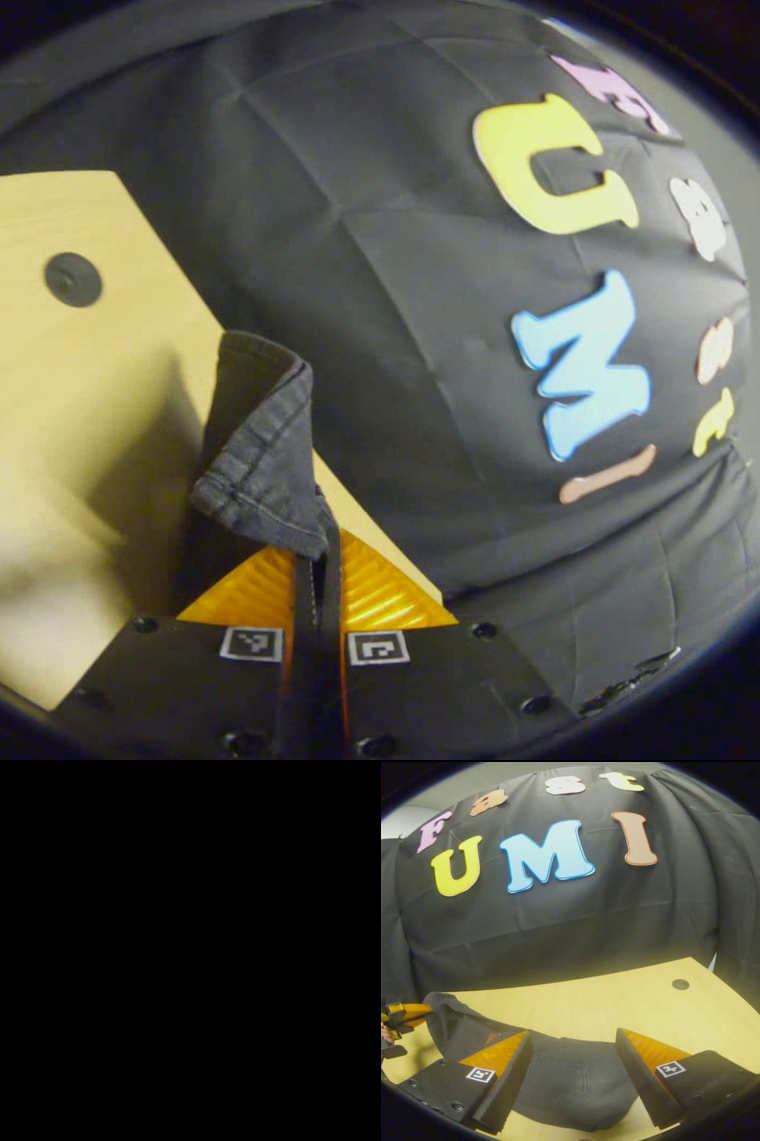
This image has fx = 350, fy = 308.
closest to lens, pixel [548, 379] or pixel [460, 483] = pixel [548, 379]
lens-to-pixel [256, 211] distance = 0.51 m
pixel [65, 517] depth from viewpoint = 0.13 m
